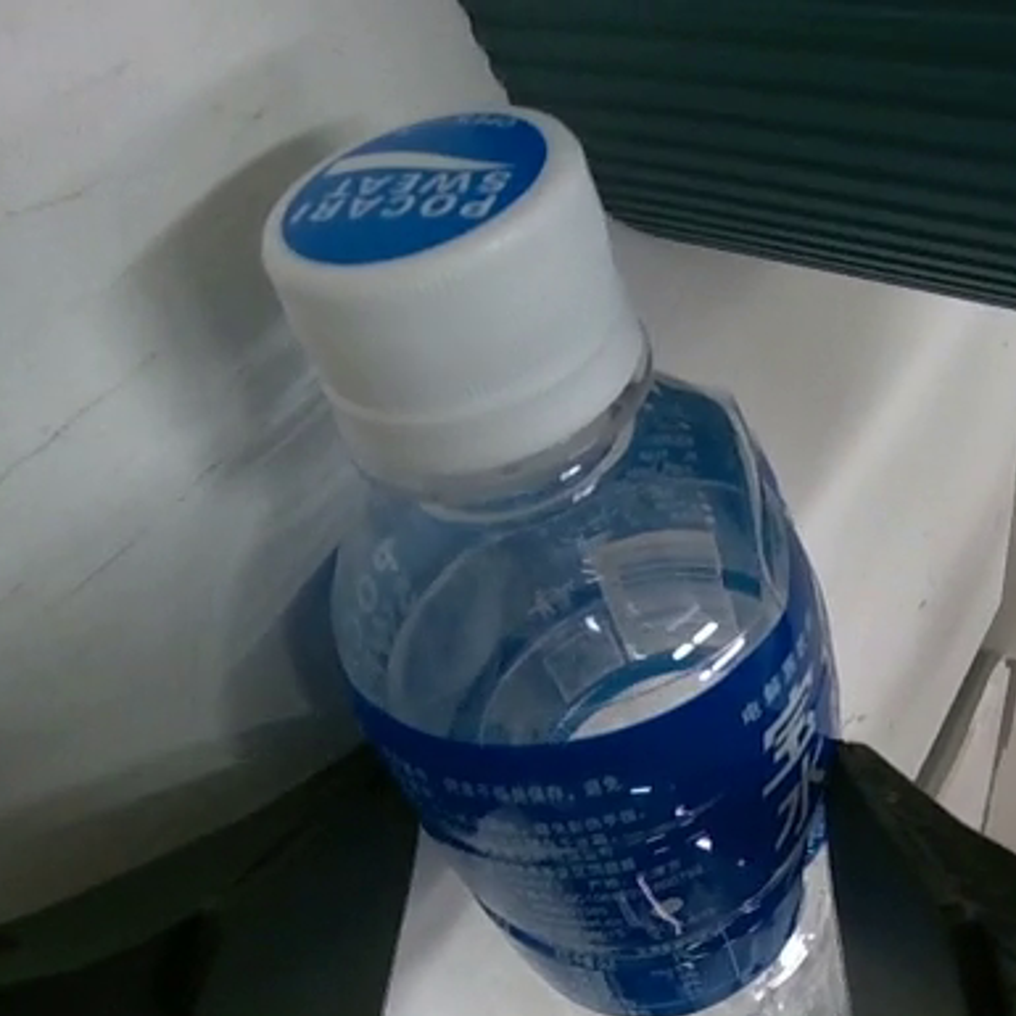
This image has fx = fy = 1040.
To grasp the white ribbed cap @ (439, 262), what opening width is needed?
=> 2.9 cm
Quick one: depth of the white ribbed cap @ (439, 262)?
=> 8.4 cm
